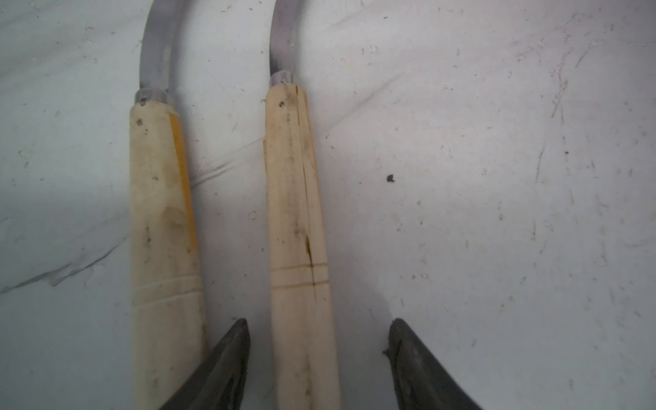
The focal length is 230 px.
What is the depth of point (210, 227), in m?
0.109
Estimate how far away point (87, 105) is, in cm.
12.9
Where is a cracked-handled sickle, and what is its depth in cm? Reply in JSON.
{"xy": [301, 303], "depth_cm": 8.4}
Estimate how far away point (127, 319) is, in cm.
10.2
